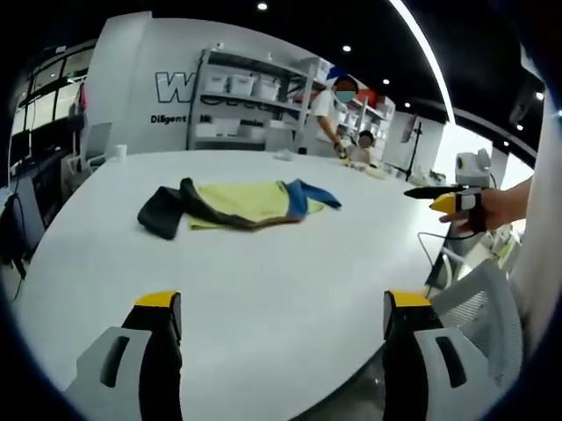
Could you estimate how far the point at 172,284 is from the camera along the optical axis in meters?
0.214

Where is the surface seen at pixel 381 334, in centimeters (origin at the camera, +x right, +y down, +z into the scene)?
(13.9, 17.8, 19.7)

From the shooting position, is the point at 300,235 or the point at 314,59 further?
the point at 314,59

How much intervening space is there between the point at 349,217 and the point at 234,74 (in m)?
2.778

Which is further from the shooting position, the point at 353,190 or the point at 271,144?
the point at 271,144

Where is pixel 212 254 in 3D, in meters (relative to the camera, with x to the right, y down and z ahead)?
(-0.121, 0.074, 0.290)

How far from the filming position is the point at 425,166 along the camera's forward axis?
4.197m

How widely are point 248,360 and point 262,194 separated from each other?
449mm

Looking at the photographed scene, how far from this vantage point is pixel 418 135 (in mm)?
1645

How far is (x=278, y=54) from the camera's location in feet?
7.677

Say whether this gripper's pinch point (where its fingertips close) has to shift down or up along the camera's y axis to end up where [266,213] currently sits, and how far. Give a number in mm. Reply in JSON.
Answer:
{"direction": "up", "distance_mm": 43}

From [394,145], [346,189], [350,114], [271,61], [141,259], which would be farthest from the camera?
[394,145]

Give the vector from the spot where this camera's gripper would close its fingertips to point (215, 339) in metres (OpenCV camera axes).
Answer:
(-0.076, 0.096, 0.039)

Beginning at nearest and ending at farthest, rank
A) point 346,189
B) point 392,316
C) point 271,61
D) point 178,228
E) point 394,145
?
1. point 392,316
2. point 178,228
3. point 346,189
4. point 271,61
5. point 394,145

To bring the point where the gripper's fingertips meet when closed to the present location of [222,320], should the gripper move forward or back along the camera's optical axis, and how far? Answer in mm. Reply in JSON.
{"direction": "forward", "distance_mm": 65}

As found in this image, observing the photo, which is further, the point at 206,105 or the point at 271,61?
the point at 206,105

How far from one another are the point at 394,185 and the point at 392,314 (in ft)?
4.556

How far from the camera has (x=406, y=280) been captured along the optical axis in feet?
1.012

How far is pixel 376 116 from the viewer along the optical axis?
362.2 centimetres

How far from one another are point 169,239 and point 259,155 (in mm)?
913

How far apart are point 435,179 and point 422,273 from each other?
377.9 centimetres

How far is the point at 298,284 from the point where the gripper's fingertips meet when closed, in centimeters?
16.1

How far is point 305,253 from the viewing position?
1.124ft

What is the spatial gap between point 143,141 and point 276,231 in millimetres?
2589

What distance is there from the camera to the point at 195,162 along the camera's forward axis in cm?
75.1

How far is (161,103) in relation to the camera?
1.808 meters

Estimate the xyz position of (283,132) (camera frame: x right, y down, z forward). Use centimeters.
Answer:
(-1.9, -109.6, 245.4)
